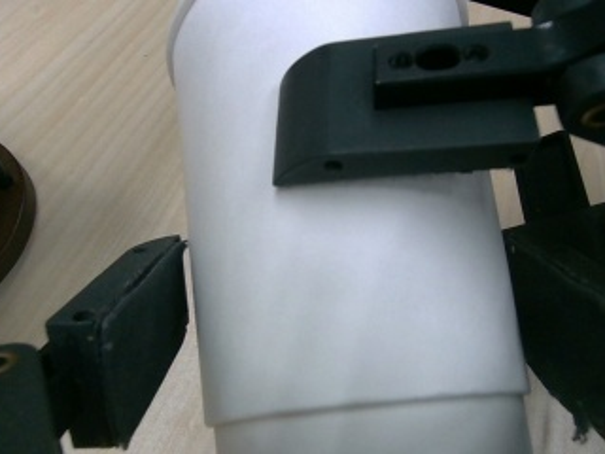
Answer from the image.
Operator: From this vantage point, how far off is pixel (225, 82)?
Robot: roughly 7.5 centimeters
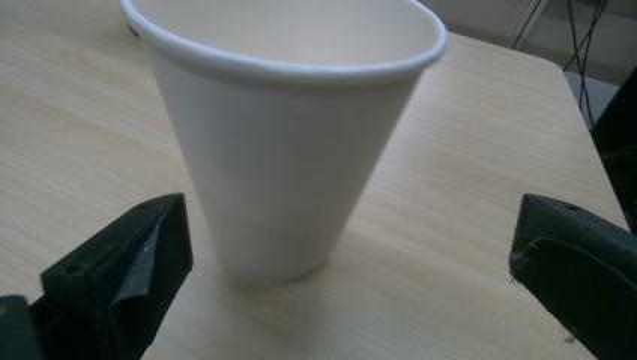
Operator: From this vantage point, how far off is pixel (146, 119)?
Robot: roughly 22.2 centimeters
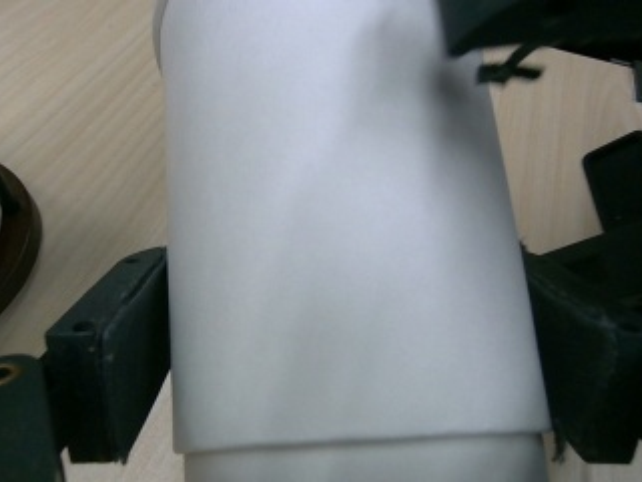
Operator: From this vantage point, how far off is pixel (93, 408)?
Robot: roughly 6.4 centimeters
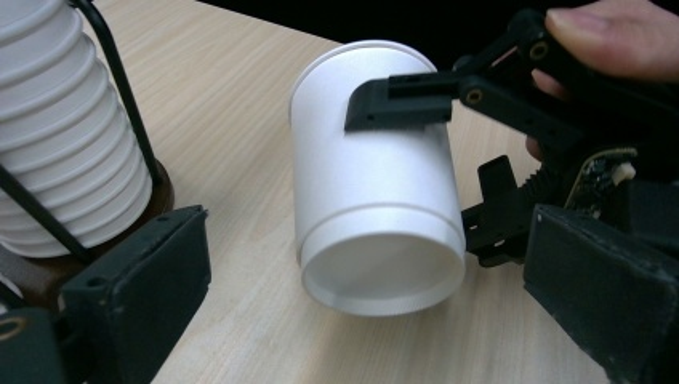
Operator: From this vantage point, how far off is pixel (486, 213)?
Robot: roughly 17.4 centimeters
